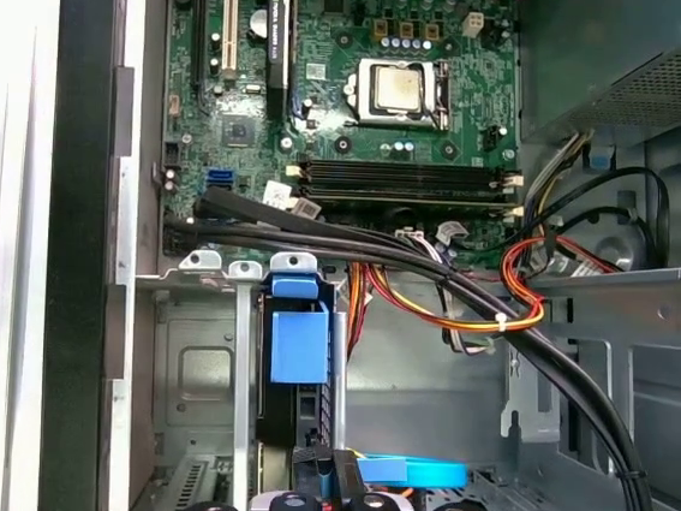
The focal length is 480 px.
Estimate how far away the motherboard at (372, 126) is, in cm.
33.6
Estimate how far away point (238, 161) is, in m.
0.317
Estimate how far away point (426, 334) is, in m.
0.339
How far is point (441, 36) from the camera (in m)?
0.333
